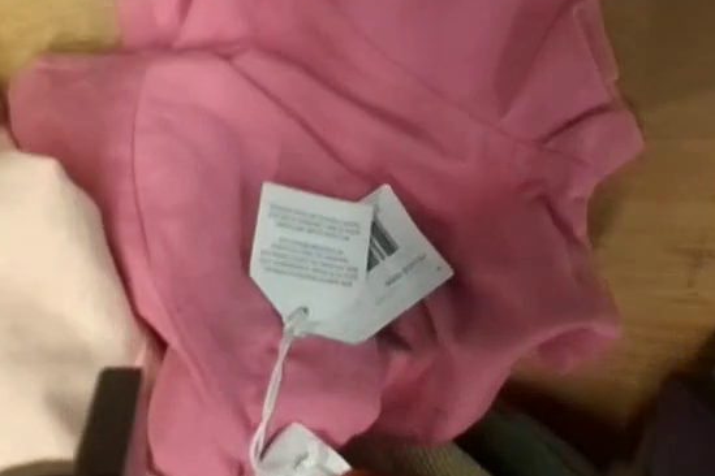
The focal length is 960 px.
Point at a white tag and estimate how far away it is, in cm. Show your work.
Position in the image: (308, 264)
Endpoints: (301, 309), (319, 195)
Size in pixels = √((319 − 301)² + (309 − 195)²) = 115 px
Actual size ≈ 3.2 cm
Distance from the camera = focal length × actual size / size in pixels = 960 × 3.2 / 115 = 26.7 cm
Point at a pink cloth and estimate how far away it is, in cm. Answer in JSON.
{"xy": [366, 37], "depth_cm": 26.7}
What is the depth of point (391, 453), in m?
0.284
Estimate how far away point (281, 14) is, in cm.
26.7
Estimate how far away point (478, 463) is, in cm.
29.5
